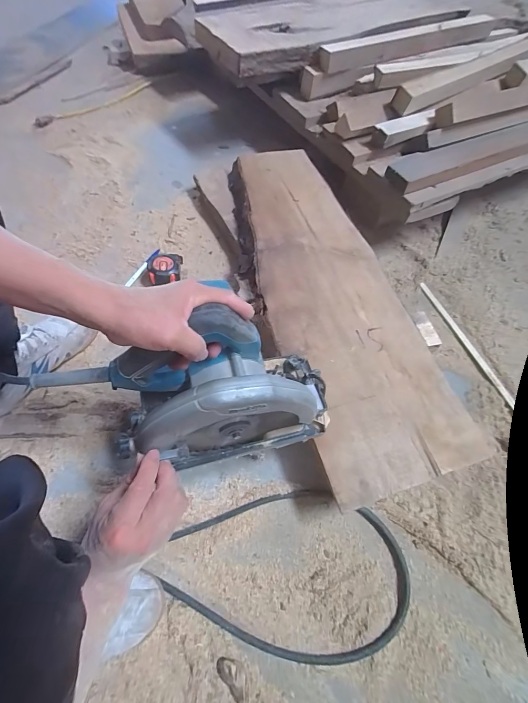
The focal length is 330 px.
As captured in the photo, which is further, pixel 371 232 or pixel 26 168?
pixel 26 168

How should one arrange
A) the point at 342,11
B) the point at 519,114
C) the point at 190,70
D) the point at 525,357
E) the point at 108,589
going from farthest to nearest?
1. the point at 190,70
2. the point at 342,11
3. the point at 519,114
4. the point at 525,357
5. the point at 108,589

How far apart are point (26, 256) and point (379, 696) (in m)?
0.594

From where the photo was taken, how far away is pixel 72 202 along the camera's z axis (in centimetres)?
80.4

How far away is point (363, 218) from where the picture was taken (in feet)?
2.671

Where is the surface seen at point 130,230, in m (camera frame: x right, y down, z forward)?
(-0.308, -0.280, 0.754)

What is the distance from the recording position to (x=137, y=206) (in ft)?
2.613

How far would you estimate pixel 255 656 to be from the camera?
397 mm

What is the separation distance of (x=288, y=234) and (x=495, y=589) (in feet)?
2.113

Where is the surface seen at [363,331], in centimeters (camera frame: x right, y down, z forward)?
(16.5, -3.3, 54.0)

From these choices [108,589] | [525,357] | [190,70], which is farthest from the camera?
[190,70]

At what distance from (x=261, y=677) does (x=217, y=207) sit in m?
0.806

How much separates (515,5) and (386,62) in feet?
2.869

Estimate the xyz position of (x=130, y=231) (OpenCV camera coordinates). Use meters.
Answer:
(-0.309, -0.277, 0.755)

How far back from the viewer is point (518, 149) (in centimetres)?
70.8

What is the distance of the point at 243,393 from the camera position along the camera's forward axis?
1.025 feet

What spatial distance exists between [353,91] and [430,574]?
104.1 centimetres

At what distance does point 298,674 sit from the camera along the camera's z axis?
1.279 ft

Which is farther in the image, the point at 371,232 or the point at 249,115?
the point at 249,115

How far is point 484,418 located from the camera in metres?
0.562

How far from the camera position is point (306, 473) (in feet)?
1.709

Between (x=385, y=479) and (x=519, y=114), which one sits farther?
(x=519, y=114)

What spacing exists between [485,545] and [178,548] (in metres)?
0.431
